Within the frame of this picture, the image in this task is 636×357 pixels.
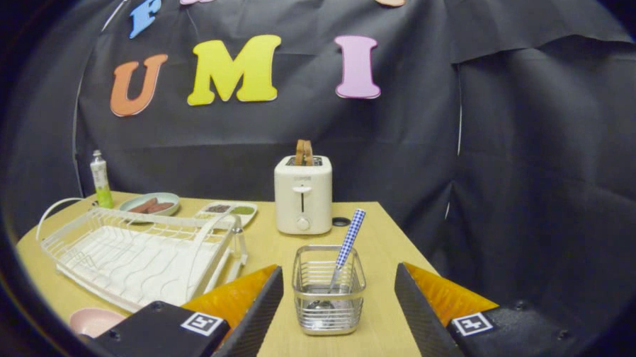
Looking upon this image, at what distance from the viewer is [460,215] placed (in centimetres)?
75.7

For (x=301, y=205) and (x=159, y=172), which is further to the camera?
(x=159, y=172)

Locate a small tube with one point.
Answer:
(100,179)

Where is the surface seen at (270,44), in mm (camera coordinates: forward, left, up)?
(690, 192, 562)

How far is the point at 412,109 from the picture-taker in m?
0.780

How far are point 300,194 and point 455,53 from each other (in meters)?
0.905

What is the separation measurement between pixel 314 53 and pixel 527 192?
88.1cm

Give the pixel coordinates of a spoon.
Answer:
[345,250]

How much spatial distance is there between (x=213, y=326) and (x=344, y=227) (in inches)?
19.73

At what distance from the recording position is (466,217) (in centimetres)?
71.8

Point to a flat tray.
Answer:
[228, 210]

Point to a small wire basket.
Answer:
(329, 300)

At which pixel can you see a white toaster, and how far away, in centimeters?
(304, 193), 45.8 centimeters

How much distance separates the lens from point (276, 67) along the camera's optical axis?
0.715 m

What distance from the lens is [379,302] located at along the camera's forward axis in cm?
27.1

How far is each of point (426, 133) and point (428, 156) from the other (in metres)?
0.104

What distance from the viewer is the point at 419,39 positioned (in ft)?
2.324

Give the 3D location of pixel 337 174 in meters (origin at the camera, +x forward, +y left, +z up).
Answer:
(0.815, -0.069, 0.014)

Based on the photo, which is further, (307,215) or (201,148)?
(201,148)

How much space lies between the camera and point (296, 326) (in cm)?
22.4

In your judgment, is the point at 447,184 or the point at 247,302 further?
the point at 447,184

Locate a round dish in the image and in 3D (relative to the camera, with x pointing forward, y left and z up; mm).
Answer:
(150, 203), at (580, 544, -92)

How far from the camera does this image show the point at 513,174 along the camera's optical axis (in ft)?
1.628
